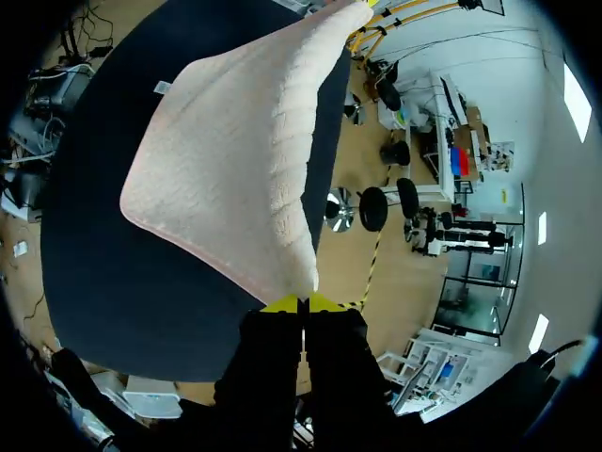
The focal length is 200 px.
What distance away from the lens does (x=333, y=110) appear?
1.642 feet

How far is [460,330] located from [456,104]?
3.868 metres

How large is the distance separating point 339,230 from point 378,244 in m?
0.602

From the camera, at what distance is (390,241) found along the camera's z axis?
1.984 meters

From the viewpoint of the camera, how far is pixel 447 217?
187.1cm

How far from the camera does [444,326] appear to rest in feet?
9.623

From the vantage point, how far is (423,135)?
7.337ft

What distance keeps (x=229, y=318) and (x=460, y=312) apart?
448.6cm

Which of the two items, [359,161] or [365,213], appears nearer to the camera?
[365,213]

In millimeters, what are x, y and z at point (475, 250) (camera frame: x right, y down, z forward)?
(2084, 321, 1751)

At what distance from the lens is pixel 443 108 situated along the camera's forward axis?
1.296m

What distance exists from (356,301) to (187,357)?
1.635 metres

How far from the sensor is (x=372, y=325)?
6.252 feet

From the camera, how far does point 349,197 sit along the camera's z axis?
4.933 ft

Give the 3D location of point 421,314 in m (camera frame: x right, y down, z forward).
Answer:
(2.064, 1.601, 2.817)

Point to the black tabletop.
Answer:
[113,283]

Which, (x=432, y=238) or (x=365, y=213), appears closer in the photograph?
(x=365, y=213)

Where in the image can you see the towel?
[236,150]

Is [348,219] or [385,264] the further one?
[385,264]
